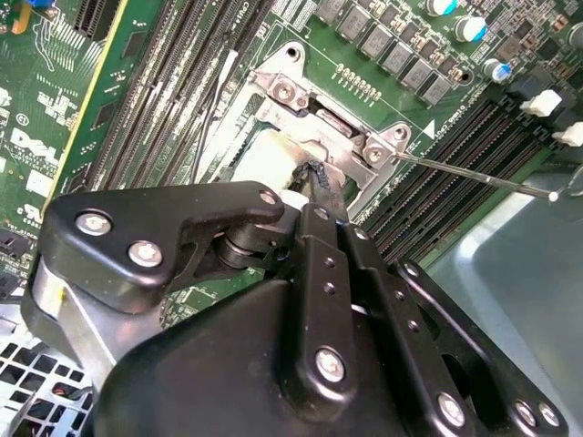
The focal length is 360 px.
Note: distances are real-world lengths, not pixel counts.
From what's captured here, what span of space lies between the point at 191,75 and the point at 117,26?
0.037 meters

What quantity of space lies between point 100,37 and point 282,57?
69mm

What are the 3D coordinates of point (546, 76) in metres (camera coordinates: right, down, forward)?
(0.100, -0.054, 0.139)

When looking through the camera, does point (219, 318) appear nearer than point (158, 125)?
Yes

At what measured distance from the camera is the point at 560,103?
0.136m

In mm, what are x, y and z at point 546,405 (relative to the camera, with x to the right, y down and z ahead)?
(62, 46, 87)

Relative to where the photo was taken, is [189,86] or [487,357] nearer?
[487,357]

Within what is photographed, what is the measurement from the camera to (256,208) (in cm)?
10.6

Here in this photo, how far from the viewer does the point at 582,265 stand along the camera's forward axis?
13.2 centimetres

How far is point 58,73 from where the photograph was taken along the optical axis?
0.146 meters

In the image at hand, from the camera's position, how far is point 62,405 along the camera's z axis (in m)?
0.232

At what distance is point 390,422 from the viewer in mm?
66

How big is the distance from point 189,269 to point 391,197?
107 millimetres

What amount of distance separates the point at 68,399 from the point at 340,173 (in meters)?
0.232

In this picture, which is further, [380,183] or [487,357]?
[380,183]

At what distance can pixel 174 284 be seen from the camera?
9.4cm

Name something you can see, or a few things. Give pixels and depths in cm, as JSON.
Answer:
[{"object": "cpu", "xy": [269, 157], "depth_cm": 15.4}]

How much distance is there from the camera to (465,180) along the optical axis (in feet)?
0.533
